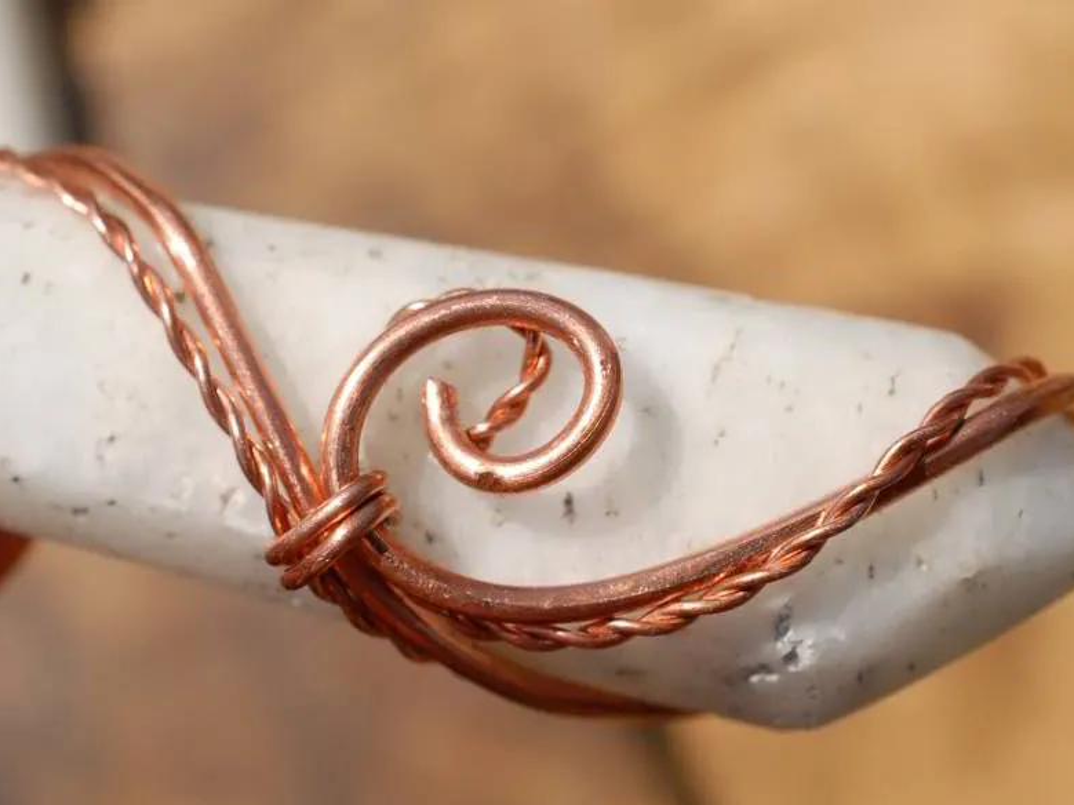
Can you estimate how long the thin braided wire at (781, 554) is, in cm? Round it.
Around 2 centimeters long.
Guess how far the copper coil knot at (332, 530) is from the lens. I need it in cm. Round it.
Maybe 6 centimeters.
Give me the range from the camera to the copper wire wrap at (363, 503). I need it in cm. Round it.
Roughly 6 centimeters.
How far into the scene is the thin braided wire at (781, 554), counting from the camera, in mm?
Looks like 54 millimeters.
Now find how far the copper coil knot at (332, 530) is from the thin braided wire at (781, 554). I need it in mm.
Roughly 13 millimeters in a straight line.
